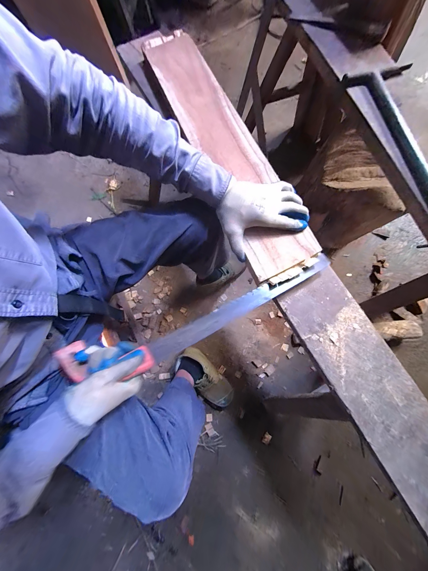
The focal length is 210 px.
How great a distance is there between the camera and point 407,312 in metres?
0.852

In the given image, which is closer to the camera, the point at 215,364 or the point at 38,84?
the point at 38,84

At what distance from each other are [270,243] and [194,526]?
3.121ft

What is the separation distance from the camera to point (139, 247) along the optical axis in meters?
0.421

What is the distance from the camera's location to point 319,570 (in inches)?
26.46

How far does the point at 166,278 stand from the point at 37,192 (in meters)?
0.696

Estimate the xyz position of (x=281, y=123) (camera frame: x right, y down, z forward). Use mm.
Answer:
(353, -850, 1092)

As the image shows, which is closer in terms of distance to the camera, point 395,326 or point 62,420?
point 62,420

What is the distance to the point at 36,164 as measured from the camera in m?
0.946

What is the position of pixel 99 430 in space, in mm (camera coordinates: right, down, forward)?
(-200, 251, 363)

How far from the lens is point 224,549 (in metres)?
0.679

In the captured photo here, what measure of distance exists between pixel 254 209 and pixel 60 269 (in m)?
0.378

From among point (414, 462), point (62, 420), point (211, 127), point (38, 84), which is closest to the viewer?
point (38, 84)

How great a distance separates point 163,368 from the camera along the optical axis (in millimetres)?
820

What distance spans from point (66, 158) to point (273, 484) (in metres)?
1.588

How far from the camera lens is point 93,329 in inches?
18.30

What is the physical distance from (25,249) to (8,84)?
16.2cm

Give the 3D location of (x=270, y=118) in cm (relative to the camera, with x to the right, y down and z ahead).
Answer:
(30.0, -88.3, 110.3)

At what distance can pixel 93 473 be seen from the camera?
33.5cm

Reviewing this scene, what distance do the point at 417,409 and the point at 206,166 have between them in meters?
0.556

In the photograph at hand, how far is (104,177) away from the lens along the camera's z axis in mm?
1011

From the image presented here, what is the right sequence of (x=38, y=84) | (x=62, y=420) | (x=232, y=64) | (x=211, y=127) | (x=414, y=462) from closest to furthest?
1. (x=38, y=84)
2. (x=62, y=420)
3. (x=414, y=462)
4. (x=211, y=127)
5. (x=232, y=64)

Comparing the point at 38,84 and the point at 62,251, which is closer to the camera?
the point at 38,84
